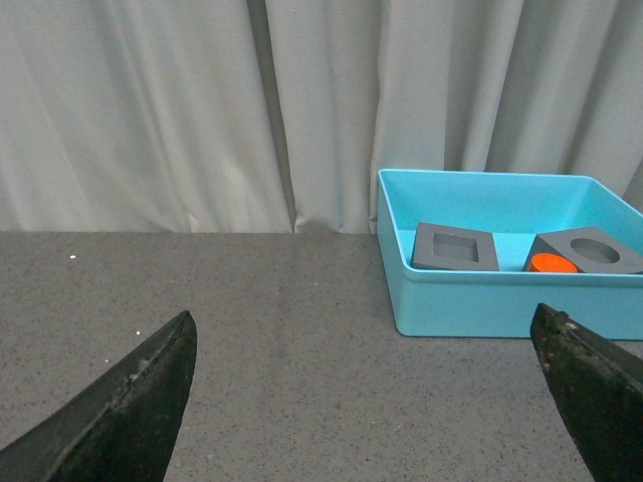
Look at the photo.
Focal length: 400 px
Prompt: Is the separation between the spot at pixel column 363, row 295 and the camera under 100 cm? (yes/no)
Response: yes

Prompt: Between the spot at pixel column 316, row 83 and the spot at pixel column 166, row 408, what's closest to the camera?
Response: the spot at pixel column 166, row 408

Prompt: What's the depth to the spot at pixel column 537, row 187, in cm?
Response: approx. 59.7 cm

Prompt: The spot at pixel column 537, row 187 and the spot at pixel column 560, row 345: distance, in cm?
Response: approx. 58.7 cm

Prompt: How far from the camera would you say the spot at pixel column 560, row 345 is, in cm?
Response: approx. 8.8 cm

